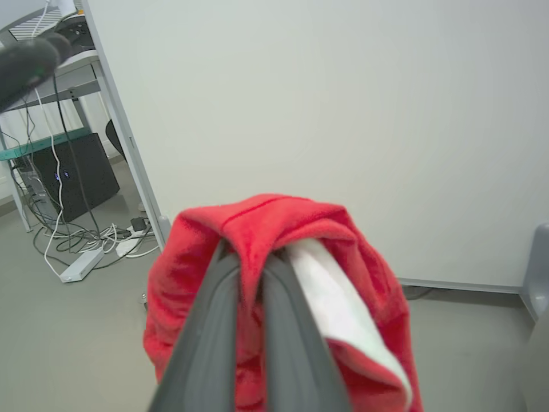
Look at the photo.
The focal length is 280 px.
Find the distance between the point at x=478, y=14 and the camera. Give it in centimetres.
44.9
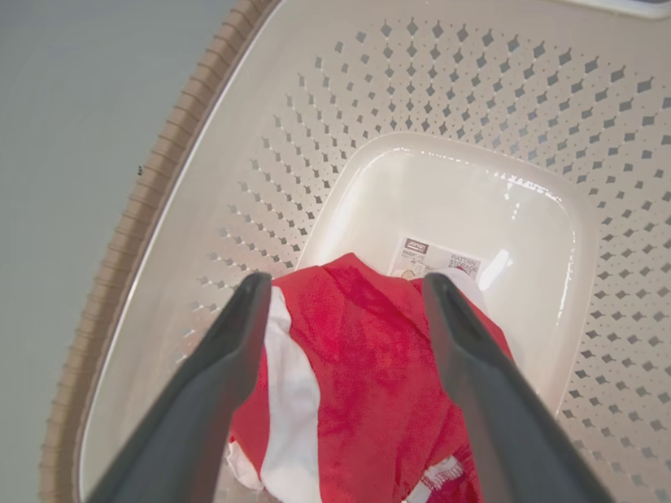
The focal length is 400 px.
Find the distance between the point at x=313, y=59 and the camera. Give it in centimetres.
20.9
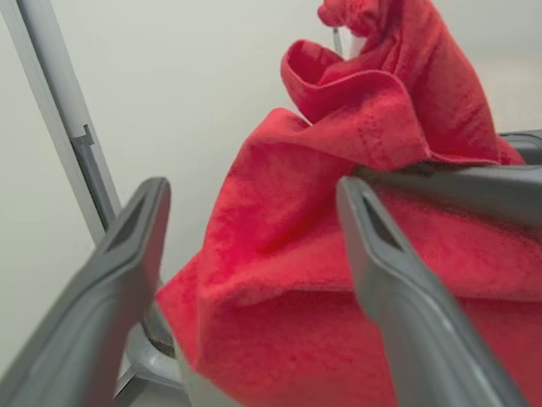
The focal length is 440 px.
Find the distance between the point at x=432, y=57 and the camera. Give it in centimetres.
13.6
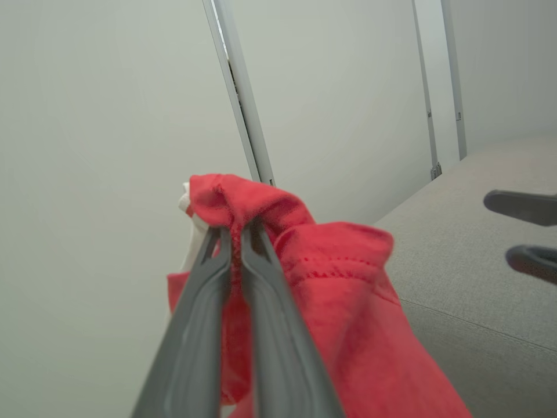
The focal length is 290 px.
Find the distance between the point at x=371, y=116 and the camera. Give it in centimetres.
110.5
